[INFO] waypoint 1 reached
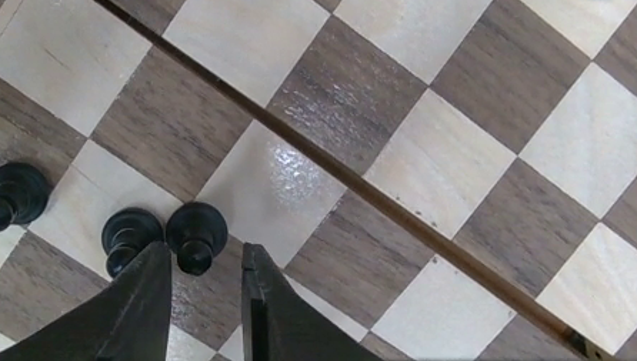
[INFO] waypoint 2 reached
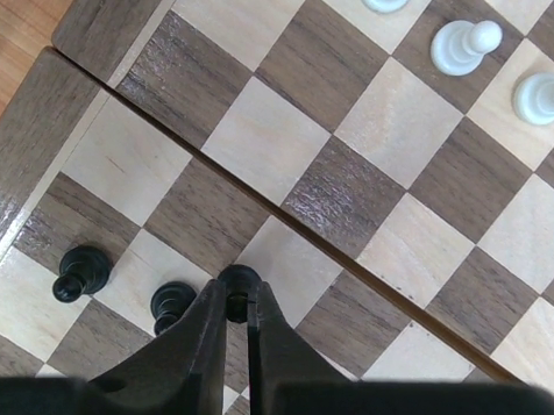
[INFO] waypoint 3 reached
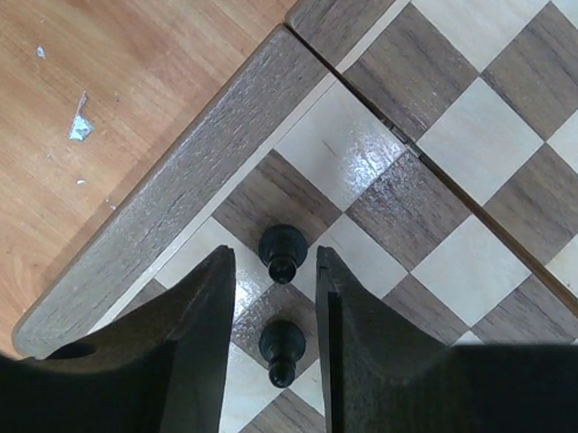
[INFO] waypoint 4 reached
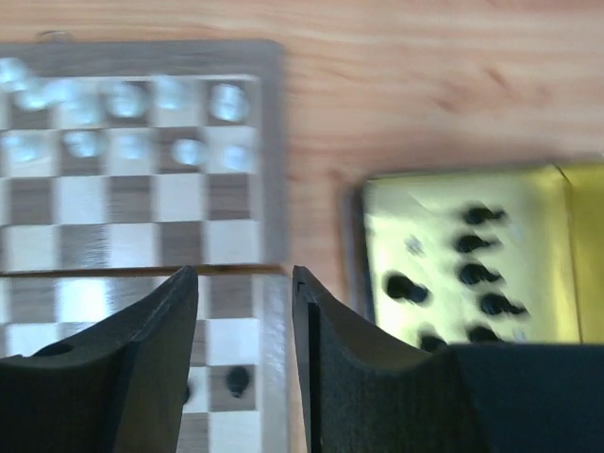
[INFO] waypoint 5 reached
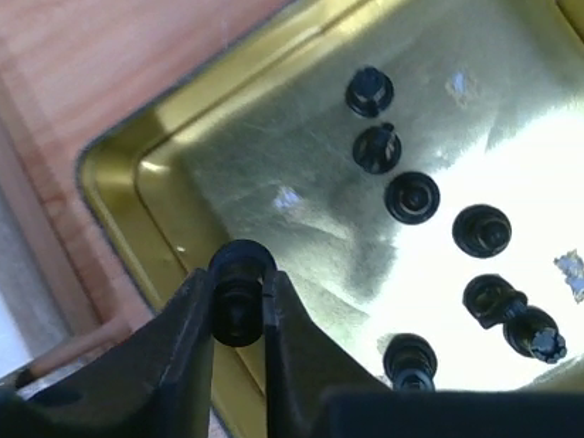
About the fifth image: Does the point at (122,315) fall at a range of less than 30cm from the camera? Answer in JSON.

{"result": true}

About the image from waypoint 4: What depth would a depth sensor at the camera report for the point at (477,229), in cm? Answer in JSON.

{"result_cm": 30.6}

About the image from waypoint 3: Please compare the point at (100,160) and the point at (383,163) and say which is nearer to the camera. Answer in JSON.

{"result": "point at (383,163)"}

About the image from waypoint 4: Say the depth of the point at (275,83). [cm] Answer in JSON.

{"result_cm": 25.9}

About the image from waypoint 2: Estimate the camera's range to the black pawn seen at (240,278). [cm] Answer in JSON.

{"result_cm": 16.1}

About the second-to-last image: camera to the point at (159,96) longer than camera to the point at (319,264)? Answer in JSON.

{"result": false}

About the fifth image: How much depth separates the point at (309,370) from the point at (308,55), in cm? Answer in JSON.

{"result_cm": 14.8}

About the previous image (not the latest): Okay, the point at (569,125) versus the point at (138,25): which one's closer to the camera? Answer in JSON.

{"result": "point at (138,25)"}

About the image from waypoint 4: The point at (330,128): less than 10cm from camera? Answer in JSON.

{"result": false}

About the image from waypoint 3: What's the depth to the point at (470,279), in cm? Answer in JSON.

{"result_cm": 16.9}

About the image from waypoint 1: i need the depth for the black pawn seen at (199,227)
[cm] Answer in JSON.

{"result_cm": 15.0}

